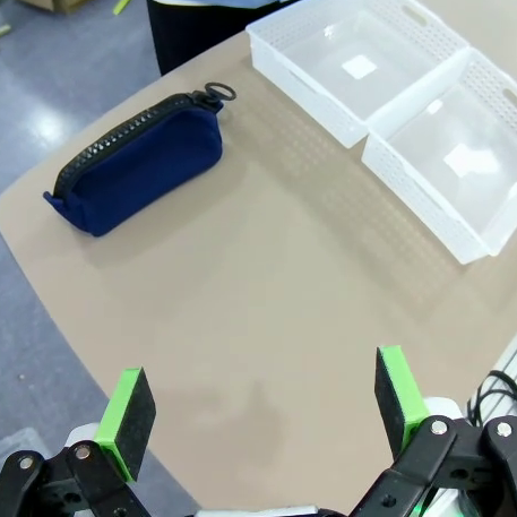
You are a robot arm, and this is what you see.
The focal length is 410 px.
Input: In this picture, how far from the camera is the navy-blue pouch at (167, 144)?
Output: 454 mm
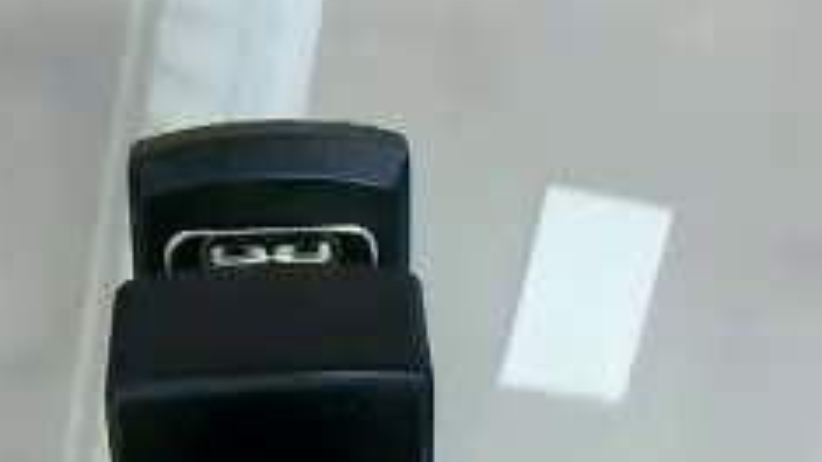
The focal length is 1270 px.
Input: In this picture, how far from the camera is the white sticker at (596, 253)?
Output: 305 mm
